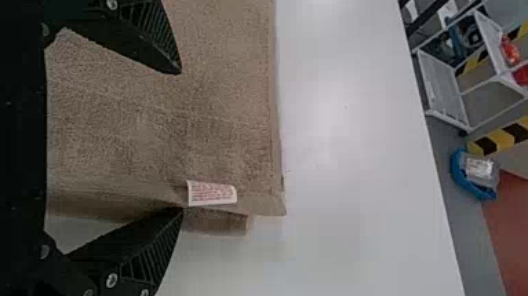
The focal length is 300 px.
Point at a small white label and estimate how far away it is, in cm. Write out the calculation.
Pixel: (207, 193)
Edge pixels: (189, 193), (236, 193)
Apparent size = 236 - 189 = 47 px
Actual size ~ 2.8 cm
Distance = focal length * actual size / apparent size = 300 * 2.8 / 47 = 17.9 cm
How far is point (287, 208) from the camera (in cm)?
23.1
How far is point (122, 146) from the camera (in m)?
0.18
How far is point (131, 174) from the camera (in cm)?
17.2
